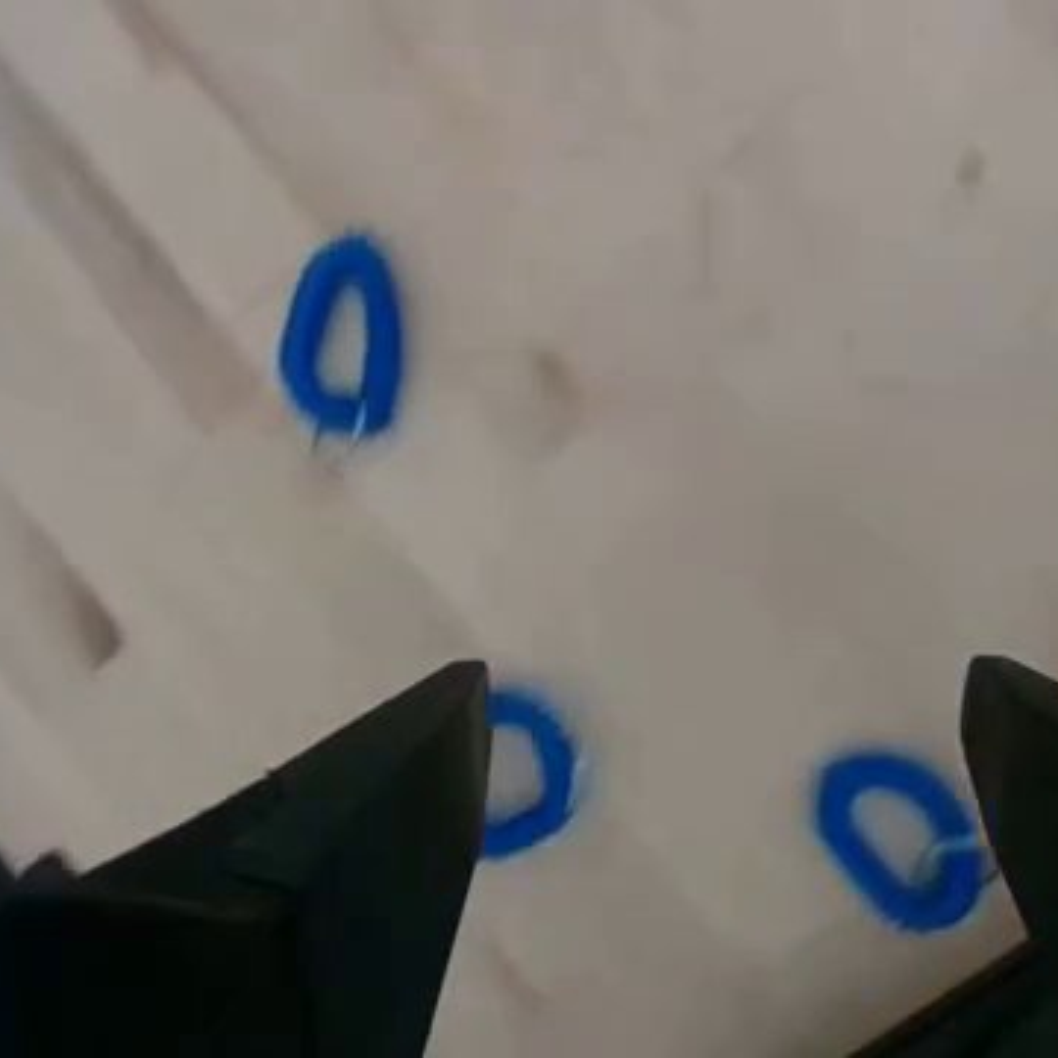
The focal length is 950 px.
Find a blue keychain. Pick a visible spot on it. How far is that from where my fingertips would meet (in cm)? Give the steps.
Where the fingertips would meet: at (722, 697), depth ≈ 10.9 cm
Blue keychain: at (348, 265), depth ≈ 28.9 cm
Forward = object depth - fingertip depth = 28.9 - 10.9 = 18.0 cm
Right of the fingertips ≈ -9.6 cm
Down from the fingertips ≈ -10.1 cm
Distance = √(forward² + right² + down²) = √(18.0² + (-9.6)² + (-10.1)²) = 22.8 cm
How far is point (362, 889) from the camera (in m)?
0.069
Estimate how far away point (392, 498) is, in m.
0.302
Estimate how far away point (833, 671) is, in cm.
28.8
